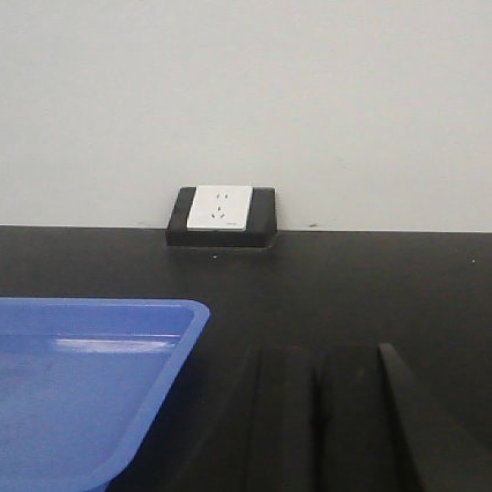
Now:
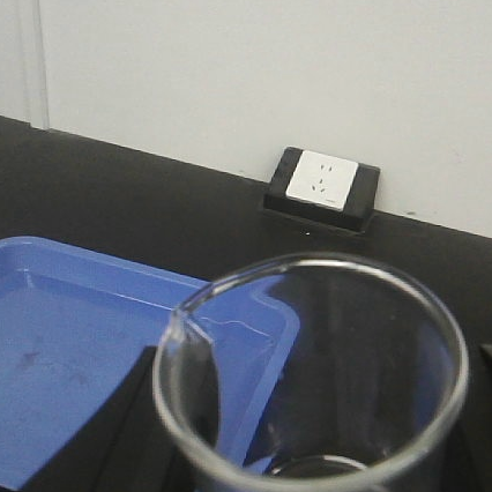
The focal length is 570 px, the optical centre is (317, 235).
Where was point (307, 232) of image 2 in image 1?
[214, 256]
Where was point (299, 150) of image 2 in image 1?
[193, 187]
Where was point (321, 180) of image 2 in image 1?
[219, 208]
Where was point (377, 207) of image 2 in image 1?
[279, 226]
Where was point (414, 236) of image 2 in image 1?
[318, 242]
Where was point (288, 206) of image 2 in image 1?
[191, 238]
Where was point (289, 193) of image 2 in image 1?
[190, 225]
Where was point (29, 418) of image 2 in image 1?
out of view
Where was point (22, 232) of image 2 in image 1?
out of view
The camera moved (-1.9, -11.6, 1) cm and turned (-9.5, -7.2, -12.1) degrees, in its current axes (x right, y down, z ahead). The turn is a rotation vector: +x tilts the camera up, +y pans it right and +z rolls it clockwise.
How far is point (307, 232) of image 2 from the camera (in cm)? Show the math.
In image 1: (214, 256)
Lens distortion: small
With the camera's turn undone = (214, 256) rotated by (9.5, 7.2, 12.1) degrees = (294, 147)
Disparity in y = 147 - 232 = -85 px
Pixels from centre = 147 - 235 = -88 px
Depth = (focal length · move down - pixels from centre · move ahead) / disparity = (570 · (-11.6) - (-88) · 1) / (-85) = (-6612 - (-88)) / (-85) = -6524 / (-85) = 76.8 cm
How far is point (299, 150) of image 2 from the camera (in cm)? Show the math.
In image 1: (193, 187)
Lens distortion: small
With the camera's turn undone = (193, 187) rotated by (9.5, 7.2, 12.1) degrees = (286, 74)
Disparity in y = 74 - 150 = -76 px
Pixels from centre = 74 - 235 = -161 px
Depth = (focal length · move down - pixels from centre · move ahead) / disparity = (570 · (-11.6) - (-161) · 1) / (-76) = (-6612 - (-161)) / (-76) = -6451 / (-76) = 84.9 cm
